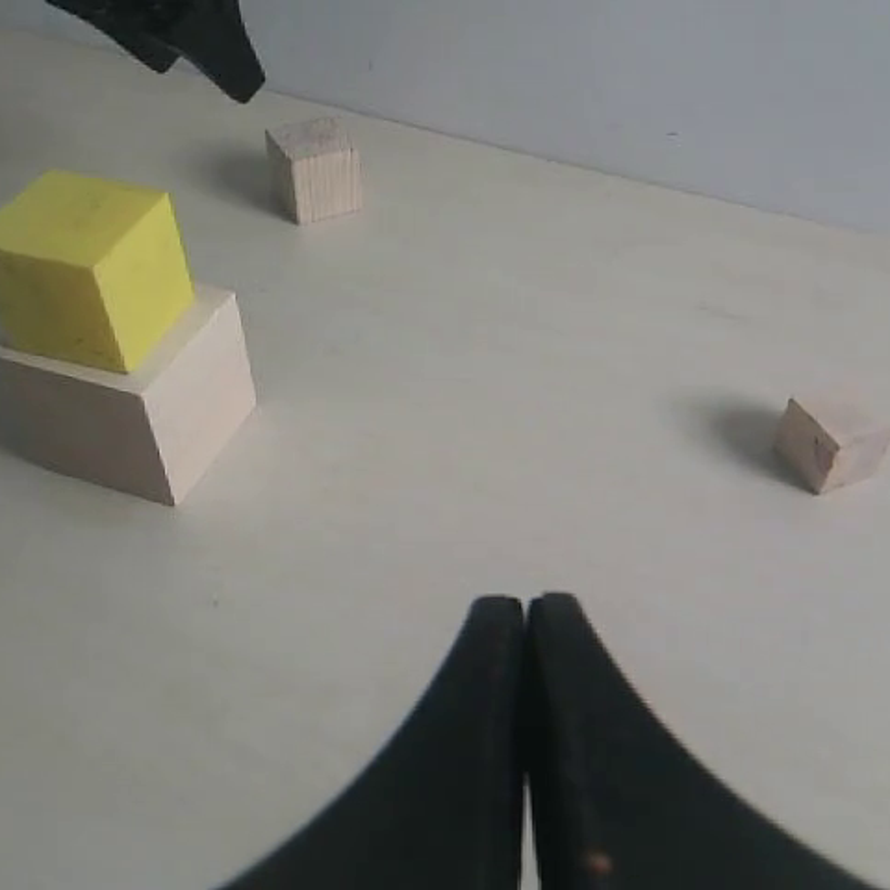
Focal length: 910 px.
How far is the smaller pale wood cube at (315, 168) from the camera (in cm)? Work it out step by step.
Physical size ~ 6.6 cm
Edges: (307, 123), (324, 218)
Size in pixels = sqrt((324 - 307)**2 + (218 - 123)**2) = 97 px
Distance from the camera = focal length * physical size / size in pixels = 910 * 6.6 / 97 = 61.9 cm
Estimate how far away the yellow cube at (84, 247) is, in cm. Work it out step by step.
Physical size ~ 8.3 cm
Edges: (61, 358), (99, 178)
Size in pixels = sqrt((99 - 61)**2 + (358 - 178)**2) = 184 px
Distance from the camera = focal length * physical size / size in pixels = 910 * 8.3 / 184 = 41.0 cm
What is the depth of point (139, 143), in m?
0.719
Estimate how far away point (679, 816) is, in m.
0.069
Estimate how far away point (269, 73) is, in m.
0.783
